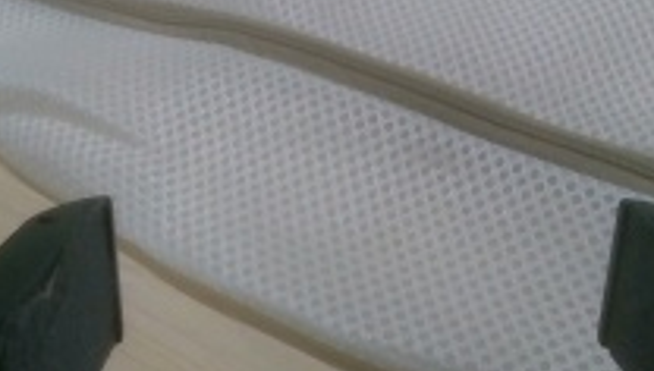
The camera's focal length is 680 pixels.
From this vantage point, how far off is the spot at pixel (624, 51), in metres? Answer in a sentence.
The camera sees the spot at pixel (624, 51) at a depth of 0.207 metres.

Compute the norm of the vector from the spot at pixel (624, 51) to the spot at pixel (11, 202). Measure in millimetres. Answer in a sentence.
distance from the spot at pixel (624, 51) to the spot at pixel (11, 202) is roughly 195 millimetres

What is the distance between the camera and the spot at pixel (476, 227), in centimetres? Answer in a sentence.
The estimated depth of the spot at pixel (476, 227) from the camera is 18.3 centimetres.

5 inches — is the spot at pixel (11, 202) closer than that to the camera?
No.

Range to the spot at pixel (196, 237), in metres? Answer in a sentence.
Looking through the camera, the spot at pixel (196, 237) is about 0.192 metres away.

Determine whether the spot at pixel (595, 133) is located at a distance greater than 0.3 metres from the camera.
No.

